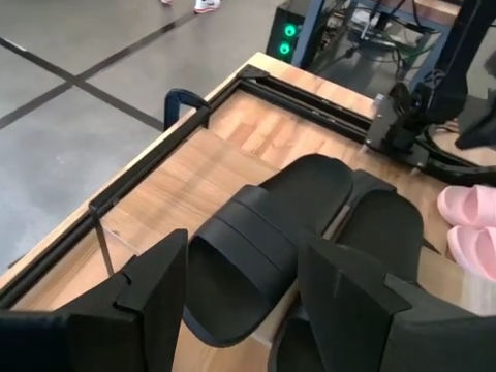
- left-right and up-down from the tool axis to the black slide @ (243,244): Right by 0.012m and down by 0.089m.
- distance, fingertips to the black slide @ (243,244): 0.184m.
